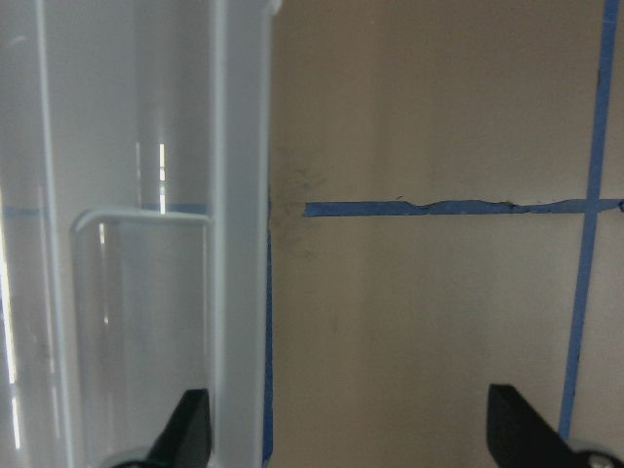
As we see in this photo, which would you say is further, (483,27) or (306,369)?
(306,369)

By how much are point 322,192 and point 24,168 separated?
198 mm

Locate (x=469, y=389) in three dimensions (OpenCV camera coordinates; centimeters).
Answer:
(11.7, 12.3, 34.9)

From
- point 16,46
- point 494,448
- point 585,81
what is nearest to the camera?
point 494,448

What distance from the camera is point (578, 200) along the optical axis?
1.071ft

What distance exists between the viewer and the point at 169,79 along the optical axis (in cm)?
29.3

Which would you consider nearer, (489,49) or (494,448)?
(494,448)

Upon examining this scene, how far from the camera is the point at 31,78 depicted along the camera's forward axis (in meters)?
0.287

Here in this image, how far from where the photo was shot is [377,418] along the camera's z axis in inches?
13.71

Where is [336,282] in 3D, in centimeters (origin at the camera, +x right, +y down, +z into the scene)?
(1.4, 3.7, 32.6)

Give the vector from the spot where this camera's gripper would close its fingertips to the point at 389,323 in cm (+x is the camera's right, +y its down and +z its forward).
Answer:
(4.2, 0.8, 17.5)

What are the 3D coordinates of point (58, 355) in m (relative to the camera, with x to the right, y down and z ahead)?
(-0.186, 0.089, 0.322)

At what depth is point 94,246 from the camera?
0.309 metres

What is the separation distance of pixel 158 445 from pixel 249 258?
20.9 centimetres

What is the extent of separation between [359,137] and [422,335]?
0.154 m

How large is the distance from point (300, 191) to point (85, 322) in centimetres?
17.9

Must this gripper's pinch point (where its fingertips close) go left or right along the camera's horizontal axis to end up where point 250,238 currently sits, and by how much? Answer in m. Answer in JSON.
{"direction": "left", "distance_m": 0.058}

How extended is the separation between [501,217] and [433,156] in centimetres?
6.8

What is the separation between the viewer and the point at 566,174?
1.056ft

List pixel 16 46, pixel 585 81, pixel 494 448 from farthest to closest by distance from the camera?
1. pixel 585 81
2. pixel 16 46
3. pixel 494 448

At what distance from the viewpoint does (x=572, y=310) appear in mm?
343

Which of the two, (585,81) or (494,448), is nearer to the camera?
(494,448)

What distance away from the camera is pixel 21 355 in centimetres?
32.0

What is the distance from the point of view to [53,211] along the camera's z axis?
0.303m

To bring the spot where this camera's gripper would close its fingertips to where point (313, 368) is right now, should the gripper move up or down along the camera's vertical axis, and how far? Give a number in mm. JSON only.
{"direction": "down", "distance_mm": 43}

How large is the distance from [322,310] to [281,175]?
0.334ft

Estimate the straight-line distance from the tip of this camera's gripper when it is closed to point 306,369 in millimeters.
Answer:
183
